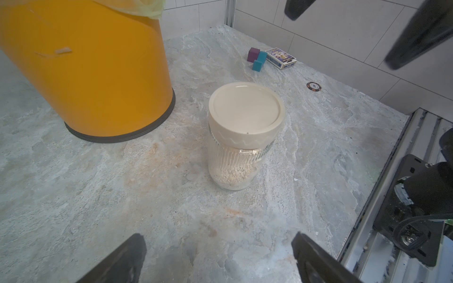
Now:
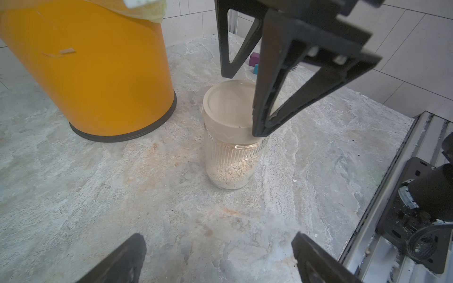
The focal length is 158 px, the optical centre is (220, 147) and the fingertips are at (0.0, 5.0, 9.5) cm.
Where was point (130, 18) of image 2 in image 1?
[129, 15]
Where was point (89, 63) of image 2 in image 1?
[86, 63]
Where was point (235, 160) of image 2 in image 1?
[239, 163]
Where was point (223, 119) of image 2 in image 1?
[230, 125]
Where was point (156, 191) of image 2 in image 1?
[159, 192]
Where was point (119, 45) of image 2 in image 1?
[118, 44]
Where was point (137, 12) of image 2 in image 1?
[135, 9]
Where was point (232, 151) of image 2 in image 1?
[236, 155]
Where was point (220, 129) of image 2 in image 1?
[227, 135]
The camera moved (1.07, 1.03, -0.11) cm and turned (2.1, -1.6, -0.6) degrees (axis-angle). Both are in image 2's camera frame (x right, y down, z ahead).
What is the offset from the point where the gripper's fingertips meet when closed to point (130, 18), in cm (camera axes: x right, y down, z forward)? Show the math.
Match in image 1: (129, 15)
Lens distortion: small
Without the rotation = (129, 15) rotated by (-2.1, 1.6, 0.6) degrees = (139, 26)
Shift in x = 139 − 130 = 9 px, too small to triangulate
Depth ≈ 20.9 cm
Right of the camera ≈ -11.8 cm
Down from the camera ≈ -16.0 cm
From the fingertips = (right, down, depth) − fingertips = (-11.8, -16.0, 20.9) − (0.0, 5.0, 9.5) = (-11.8, -21.0, 11.4) cm
Between the fingers? no
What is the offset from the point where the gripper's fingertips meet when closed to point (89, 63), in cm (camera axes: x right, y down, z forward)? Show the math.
Match in image 1: (86, 63)
Lens distortion: small
Without the rotation = (86, 63) rotated by (-2.1, 1.6, 0.6) degrees = (97, 71)
Shift in x = 97 − 89 = 8 px, too small to triangulate
Depth ≈ 20.9 cm
Right of the camera ≈ -17.3 cm
Down from the camera ≈ -10.5 cm
From the fingertips = (right, down, depth) − fingertips = (-17.3, -10.5, 20.9) − (0.0, 5.0, 9.5) = (-17.3, -15.5, 11.4) cm
Between the fingers? no
